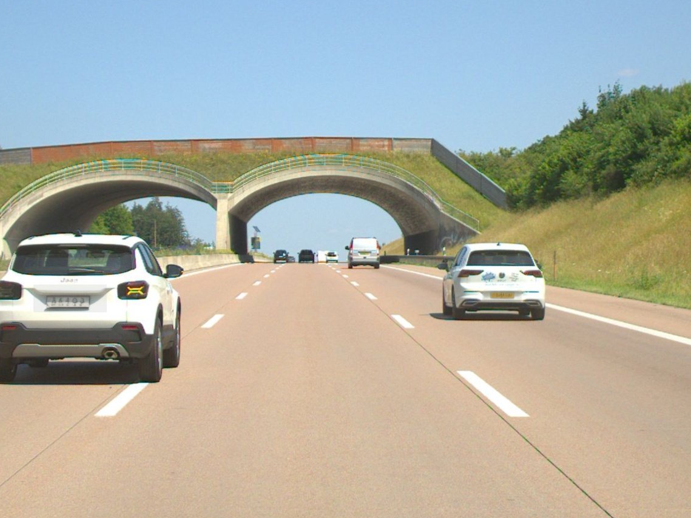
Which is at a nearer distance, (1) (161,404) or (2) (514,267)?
(1) (161,404)

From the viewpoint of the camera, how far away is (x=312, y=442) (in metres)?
15.4

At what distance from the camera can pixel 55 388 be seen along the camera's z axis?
66.6 feet

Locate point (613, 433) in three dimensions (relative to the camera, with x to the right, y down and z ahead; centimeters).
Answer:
(210, 136, 1634)

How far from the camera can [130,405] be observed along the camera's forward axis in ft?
61.1

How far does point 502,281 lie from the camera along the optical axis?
37175 millimetres

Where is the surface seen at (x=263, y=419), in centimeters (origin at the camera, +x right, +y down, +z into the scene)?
(-68, 133, 1733)

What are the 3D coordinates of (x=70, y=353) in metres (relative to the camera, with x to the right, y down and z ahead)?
(-2.52, 0.86, 19.07)

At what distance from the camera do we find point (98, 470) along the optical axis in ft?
44.5

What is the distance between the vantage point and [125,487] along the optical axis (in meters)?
12.7

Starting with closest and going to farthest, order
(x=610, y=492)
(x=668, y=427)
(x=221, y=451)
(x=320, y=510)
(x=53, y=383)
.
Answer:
(x=320, y=510) < (x=610, y=492) < (x=221, y=451) < (x=668, y=427) < (x=53, y=383)

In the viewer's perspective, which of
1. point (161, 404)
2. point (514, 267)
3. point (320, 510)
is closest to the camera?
point (320, 510)

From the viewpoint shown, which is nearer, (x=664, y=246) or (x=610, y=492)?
(x=610, y=492)

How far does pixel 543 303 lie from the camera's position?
122ft

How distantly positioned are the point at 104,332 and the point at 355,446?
462cm

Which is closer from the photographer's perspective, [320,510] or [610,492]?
[320,510]

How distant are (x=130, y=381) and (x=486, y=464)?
8.09m

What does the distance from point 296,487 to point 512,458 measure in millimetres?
2203

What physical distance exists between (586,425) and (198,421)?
3171 mm

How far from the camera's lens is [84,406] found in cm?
1856

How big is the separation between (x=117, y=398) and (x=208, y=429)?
3.16 meters

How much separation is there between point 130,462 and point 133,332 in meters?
5.45

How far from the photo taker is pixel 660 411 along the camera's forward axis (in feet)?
60.3
